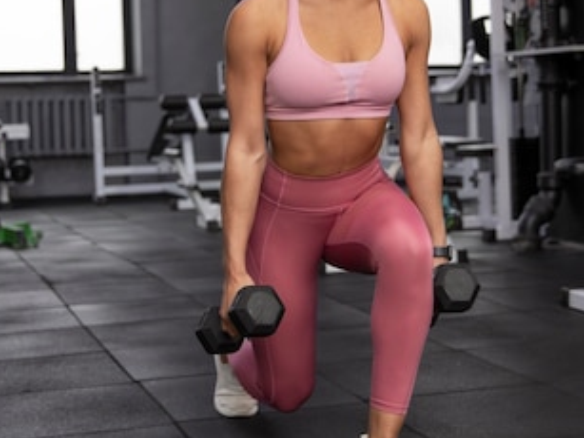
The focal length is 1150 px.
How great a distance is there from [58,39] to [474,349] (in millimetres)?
5841

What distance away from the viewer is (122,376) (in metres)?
2.80

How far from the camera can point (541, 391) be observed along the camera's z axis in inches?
101

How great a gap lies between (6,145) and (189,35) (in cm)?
156

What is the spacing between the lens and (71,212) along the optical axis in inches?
283

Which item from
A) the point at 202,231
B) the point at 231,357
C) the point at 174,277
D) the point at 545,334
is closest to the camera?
the point at 231,357

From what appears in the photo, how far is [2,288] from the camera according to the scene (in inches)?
165

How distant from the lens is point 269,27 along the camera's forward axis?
181cm

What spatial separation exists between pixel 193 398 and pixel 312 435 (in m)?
0.40

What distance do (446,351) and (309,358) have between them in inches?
40.5

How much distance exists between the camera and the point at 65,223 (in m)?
6.50

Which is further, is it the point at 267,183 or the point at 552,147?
the point at 552,147

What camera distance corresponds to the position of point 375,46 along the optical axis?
1847 mm

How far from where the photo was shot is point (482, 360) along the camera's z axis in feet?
9.45

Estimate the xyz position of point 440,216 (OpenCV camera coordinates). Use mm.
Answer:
(241, -5, 1878)

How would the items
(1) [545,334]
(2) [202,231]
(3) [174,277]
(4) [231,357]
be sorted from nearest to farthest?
(4) [231,357] → (1) [545,334] → (3) [174,277] → (2) [202,231]

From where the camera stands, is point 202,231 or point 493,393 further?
point 202,231

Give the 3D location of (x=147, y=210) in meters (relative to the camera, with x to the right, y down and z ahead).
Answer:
(-0.90, -0.05, 7.16)

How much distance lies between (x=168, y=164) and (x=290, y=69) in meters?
5.60

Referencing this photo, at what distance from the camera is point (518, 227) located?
16.0ft

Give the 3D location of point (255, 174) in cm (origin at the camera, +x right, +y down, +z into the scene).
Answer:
(-6, -7, 184)

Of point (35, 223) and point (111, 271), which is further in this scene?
point (35, 223)

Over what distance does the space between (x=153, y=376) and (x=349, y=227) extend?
41.3 inches
